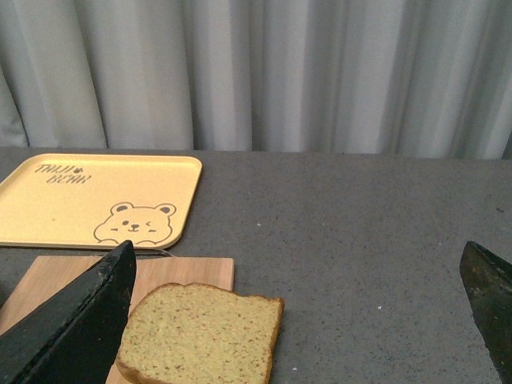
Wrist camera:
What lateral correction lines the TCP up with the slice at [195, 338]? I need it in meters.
Estimate: 0.065 meters left.
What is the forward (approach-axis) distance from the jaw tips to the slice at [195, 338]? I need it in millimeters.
Looks like 155 millimeters.
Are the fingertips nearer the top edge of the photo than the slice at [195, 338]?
Yes.
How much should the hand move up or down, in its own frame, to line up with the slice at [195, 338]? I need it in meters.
Move 0.251 meters down.
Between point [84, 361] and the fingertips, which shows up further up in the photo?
In the photo, the fingertips appear further up.
